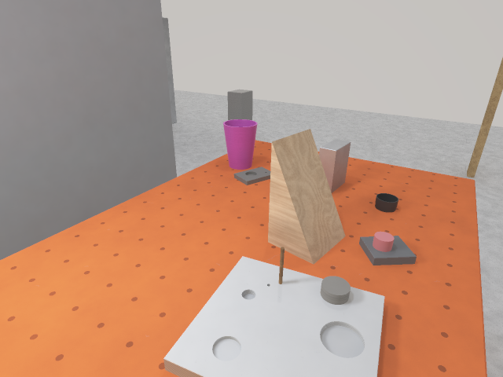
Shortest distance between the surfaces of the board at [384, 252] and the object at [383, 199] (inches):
3.9
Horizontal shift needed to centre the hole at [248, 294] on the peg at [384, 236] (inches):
8.6
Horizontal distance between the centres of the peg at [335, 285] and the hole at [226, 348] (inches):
5.6
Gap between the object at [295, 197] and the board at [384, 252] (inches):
1.0
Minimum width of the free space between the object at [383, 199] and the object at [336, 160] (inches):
3.4
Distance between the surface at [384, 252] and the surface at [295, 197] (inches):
5.9
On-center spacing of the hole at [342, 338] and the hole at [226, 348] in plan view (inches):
4.5
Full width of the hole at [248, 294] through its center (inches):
0.6
